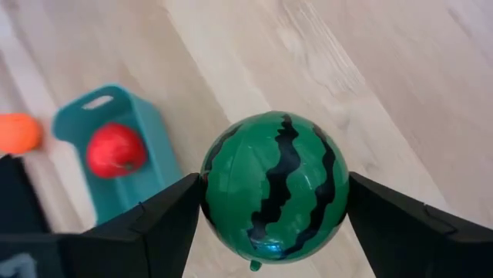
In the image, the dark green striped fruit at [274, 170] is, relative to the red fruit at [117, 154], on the right.
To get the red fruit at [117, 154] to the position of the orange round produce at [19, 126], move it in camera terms 15.1 cm left, 3.1 cm up and 5.5 cm forward.
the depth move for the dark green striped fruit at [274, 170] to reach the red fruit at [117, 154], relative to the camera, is farther
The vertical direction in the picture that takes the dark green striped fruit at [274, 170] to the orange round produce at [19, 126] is up.
